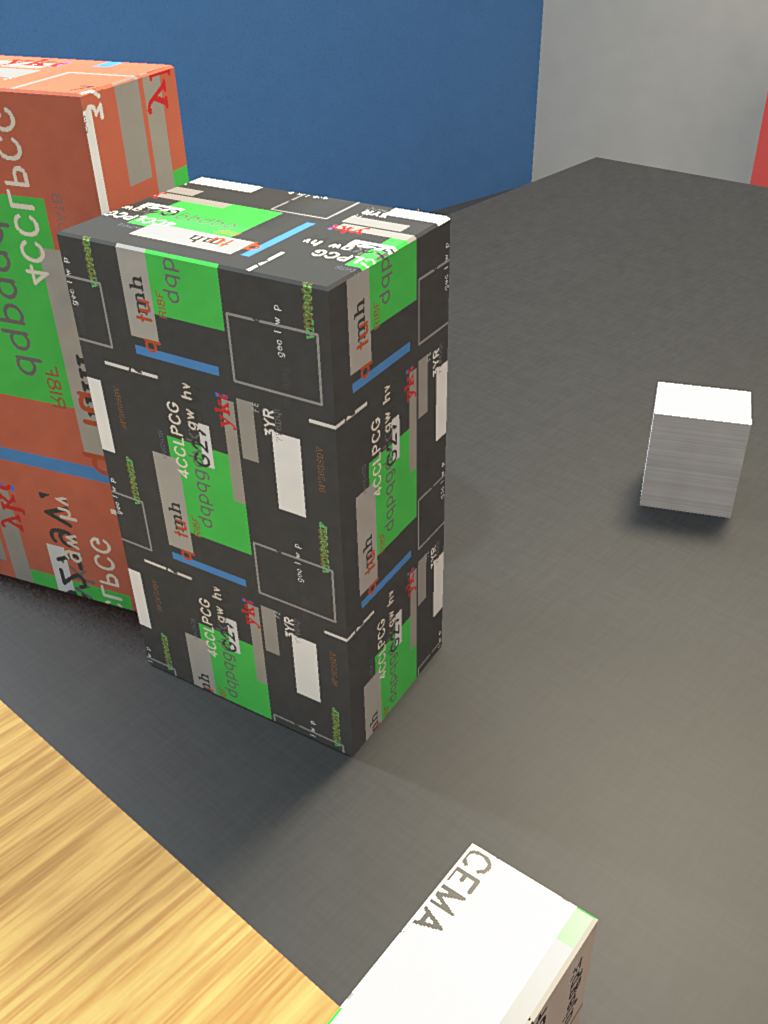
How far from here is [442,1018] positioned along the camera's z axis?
170 mm

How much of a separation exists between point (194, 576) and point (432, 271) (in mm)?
130

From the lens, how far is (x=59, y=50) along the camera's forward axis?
8.419 feet

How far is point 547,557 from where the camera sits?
0.424 meters

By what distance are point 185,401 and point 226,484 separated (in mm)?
28

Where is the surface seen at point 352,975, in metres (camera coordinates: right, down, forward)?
(-0.009, 0.129, 0.266)

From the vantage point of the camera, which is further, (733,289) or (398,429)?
(733,289)

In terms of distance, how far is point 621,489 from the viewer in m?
0.468

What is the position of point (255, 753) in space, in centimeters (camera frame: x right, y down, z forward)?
(-4.5, 8.4, 33.3)

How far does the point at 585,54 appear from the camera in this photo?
11.578ft

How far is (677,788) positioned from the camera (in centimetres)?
31.7

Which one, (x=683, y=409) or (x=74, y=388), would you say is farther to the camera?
(x=683, y=409)

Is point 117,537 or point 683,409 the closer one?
point 117,537

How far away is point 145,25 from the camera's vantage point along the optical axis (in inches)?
105.64

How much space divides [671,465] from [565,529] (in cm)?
5.7

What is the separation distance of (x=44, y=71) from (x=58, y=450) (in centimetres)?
13.1

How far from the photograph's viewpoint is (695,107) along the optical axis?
10.729ft
